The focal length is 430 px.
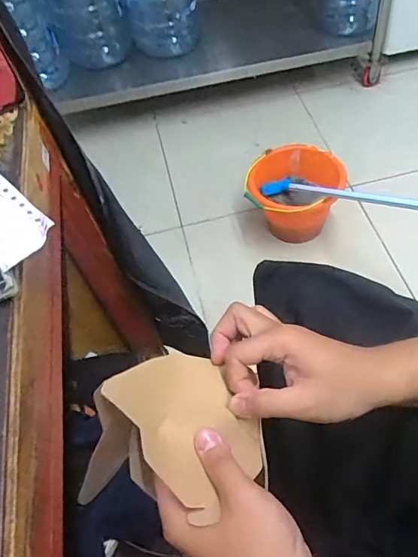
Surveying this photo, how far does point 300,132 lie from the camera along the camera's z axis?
181.8 cm

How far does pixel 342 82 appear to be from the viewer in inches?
73.20

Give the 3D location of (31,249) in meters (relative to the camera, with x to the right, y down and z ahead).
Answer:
(-0.131, -0.018, 0.356)

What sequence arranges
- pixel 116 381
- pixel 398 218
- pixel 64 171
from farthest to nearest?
pixel 398 218 > pixel 64 171 > pixel 116 381

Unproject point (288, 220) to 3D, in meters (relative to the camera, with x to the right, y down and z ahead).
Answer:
(0.266, -0.176, 1.416)

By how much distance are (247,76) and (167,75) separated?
11.82 inches

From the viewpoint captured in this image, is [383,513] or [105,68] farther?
[105,68]

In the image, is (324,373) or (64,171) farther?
(64,171)

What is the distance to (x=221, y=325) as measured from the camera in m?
0.367

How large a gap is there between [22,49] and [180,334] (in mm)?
560

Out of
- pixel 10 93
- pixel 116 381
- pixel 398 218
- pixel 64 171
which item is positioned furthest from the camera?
pixel 398 218

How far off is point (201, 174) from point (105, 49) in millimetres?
515

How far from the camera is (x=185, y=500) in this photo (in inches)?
10.83

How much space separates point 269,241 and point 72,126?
2.745ft

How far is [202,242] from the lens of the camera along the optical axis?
1.393 m

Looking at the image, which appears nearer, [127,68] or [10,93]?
[10,93]

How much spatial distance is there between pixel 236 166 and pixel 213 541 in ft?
5.512

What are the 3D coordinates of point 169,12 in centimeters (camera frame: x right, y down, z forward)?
(-11.5, -88.9, 164.7)

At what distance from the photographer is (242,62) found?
5.809ft

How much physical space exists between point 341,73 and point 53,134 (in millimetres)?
1621

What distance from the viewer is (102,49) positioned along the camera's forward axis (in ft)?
5.480

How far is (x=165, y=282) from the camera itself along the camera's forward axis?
2.521 ft

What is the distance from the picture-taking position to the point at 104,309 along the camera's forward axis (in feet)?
2.826
